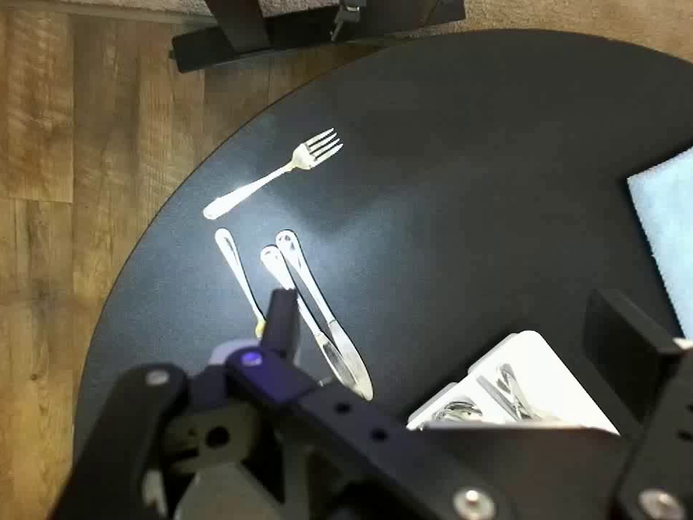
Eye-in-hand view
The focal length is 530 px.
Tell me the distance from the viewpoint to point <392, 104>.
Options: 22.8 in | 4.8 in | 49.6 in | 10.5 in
22.8 in
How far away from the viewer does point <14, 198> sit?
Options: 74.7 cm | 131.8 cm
131.8 cm
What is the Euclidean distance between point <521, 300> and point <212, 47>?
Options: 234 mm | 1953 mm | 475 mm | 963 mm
963 mm
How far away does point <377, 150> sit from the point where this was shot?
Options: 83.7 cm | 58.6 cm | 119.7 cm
58.6 cm
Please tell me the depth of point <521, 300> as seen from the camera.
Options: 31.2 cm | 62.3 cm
62.3 cm
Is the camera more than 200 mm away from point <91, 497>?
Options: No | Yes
No
